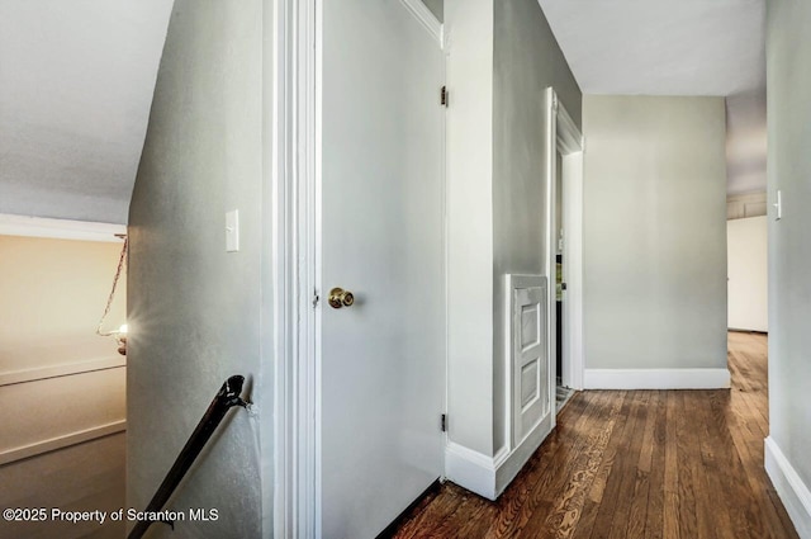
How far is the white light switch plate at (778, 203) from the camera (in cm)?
160.5
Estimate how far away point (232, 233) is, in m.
1.139
